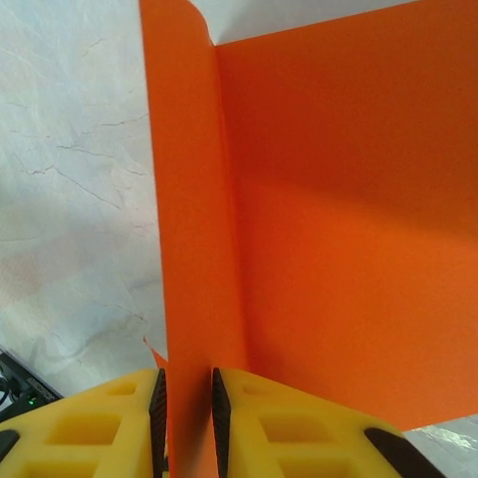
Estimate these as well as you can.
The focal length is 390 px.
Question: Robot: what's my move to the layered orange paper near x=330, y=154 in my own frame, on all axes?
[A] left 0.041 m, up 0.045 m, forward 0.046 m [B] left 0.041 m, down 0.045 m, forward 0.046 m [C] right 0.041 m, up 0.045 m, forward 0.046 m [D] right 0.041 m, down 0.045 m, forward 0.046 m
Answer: C

